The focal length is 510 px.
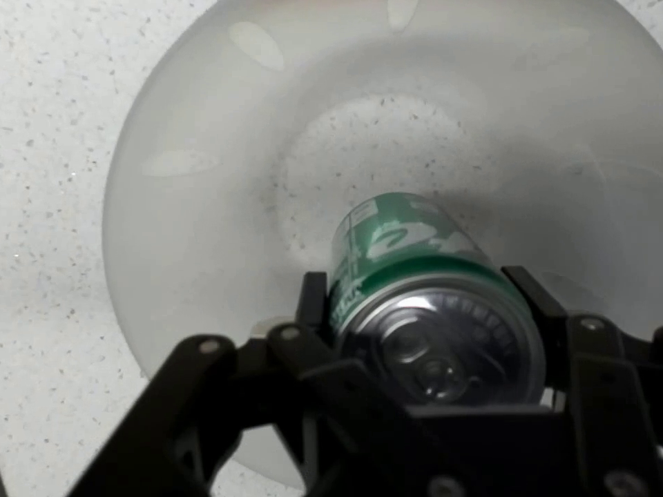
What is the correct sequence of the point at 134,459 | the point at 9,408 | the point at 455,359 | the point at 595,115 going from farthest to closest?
1. the point at 9,408
2. the point at 595,115
3. the point at 455,359
4. the point at 134,459

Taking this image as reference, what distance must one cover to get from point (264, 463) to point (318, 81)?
0.528 ft

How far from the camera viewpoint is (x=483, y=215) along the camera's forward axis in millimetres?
246

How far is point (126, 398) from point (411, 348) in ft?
0.72

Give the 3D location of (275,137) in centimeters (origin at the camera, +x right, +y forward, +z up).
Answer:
(-2.5, 22.6, 5.0)

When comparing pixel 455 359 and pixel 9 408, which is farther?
pixel 9 408

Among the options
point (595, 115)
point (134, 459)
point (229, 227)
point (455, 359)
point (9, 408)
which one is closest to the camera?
point (134, 459)

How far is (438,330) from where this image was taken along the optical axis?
0.438 feet

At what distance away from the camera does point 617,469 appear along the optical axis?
7.4cm

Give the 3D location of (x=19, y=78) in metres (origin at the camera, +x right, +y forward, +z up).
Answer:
(-0.147, 0.235, 0.080)

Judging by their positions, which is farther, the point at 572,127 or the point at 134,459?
the point at 572,127

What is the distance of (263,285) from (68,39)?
5.68 inches

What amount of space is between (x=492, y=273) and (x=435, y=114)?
11.5 centimetres

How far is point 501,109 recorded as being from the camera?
223mm

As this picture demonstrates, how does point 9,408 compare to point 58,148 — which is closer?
point 58,148

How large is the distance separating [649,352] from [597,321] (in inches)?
0.51

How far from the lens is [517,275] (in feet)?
0.52

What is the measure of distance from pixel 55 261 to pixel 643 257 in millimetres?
274

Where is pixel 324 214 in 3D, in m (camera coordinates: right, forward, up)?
(-0.003, 0.249, 0.017)

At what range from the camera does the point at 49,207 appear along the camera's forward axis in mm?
254

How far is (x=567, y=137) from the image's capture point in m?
0.21

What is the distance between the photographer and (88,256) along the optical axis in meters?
0.26

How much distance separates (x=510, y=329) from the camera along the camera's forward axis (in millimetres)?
133
